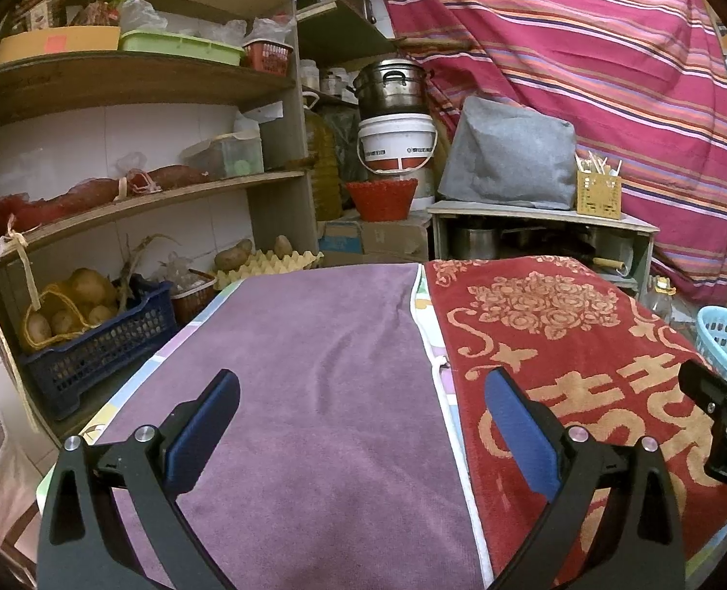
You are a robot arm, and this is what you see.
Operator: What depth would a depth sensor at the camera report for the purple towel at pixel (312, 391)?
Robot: Maybe 10.3 inches.
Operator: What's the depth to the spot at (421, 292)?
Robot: 17.5 inches, roughly.
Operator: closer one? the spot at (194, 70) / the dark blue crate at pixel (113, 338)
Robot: Going with the dark blue crate at pixel (113, 338).
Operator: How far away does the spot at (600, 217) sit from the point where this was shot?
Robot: Looks like 26.0 inches.
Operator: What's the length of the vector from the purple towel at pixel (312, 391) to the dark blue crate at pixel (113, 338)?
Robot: Close to 15.9 inches.
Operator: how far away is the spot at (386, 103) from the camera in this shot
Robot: 36.1 inches or so.
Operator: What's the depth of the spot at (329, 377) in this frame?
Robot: The spot at (329, 377) sits about 11.1 inches away.
